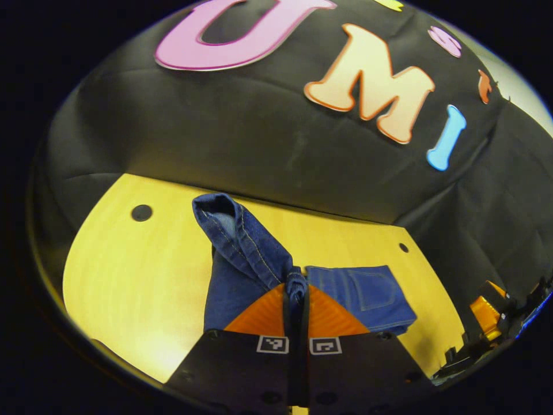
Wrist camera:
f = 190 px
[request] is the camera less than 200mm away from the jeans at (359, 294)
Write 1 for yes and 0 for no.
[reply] 0
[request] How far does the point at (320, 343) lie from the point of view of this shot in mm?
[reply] That's 59mm.
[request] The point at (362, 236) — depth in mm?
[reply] I'd say 543mm.
